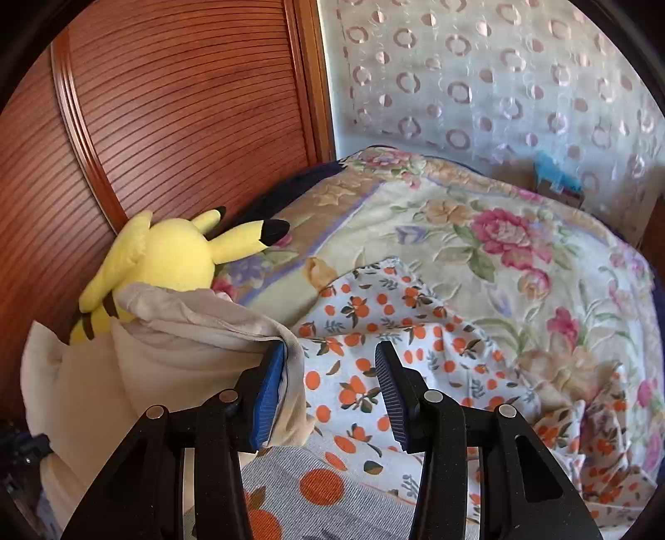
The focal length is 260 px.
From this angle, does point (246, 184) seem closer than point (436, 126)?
Yes

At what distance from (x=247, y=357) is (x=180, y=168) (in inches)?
20.87

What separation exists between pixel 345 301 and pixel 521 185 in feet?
4.731

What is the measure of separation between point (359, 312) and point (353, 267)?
0.106m

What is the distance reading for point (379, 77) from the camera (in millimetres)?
1145

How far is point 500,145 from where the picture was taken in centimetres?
105.2

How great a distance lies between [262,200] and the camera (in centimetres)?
61.8

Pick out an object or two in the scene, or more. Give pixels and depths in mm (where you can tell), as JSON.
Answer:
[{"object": "orange-print sheet", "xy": [374, 332]}, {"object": "floral quilt", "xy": [499, 249], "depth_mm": 497}, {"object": "patterned curtain", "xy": [499, 83]}]

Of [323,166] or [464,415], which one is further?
[323,166]

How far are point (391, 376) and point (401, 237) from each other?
49.0cm

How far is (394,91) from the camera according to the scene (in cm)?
117.4

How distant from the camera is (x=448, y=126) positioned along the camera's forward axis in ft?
3.813

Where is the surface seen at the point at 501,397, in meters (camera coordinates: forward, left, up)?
(0.273, -0.239, -0.159)

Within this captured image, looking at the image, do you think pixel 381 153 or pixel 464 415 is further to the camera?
pixel 381 153

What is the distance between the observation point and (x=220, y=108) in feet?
1.530

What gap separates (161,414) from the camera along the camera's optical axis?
6.1 centimetres

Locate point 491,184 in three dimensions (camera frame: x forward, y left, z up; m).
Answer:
(0.707, -0.554, 0.341)

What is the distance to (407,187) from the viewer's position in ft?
2.209
